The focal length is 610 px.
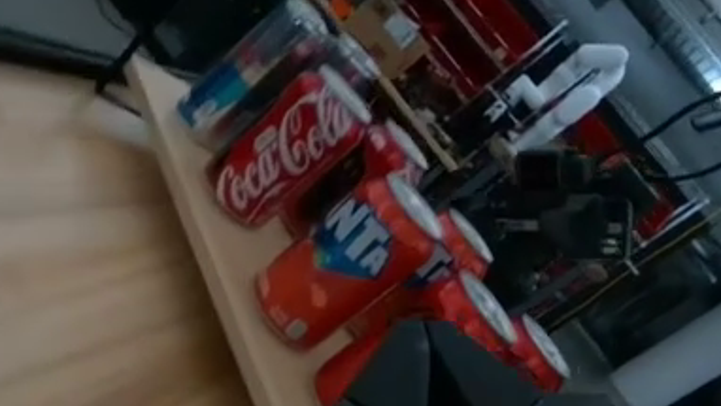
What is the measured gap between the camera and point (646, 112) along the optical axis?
13.657ft

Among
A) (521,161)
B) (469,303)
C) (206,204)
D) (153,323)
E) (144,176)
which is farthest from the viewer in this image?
(521,161)

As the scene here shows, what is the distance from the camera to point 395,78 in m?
3.065

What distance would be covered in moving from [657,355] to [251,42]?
492.9 cm

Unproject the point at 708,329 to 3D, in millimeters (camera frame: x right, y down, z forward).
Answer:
(2620, 951, 4472)

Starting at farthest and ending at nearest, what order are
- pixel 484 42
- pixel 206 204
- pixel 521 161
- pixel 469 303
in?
pixel 484 42, pixel 521 161, pixel 206 204, pixel 469 303

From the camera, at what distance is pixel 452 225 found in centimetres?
46.6

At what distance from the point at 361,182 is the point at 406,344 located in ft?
1.354

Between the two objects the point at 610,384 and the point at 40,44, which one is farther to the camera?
the point at 610,384

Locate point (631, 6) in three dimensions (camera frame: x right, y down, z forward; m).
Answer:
(1.791, -1.291, 4.080)

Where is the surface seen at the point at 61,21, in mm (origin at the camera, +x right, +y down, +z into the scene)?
(-1178, -711, 2467)

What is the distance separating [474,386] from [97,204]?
393mm

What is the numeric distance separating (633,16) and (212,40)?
279.1cm

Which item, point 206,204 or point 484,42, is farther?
point 484,42

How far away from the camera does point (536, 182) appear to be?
0.622 metres

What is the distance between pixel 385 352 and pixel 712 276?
5133 mm

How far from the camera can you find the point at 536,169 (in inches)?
24.45

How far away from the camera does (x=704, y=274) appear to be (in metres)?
4.479

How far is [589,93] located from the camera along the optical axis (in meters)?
2.643

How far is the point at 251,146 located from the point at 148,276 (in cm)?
11.5

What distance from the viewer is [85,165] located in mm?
437

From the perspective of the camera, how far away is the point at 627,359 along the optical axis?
4.672m

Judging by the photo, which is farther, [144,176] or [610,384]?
[610,384]
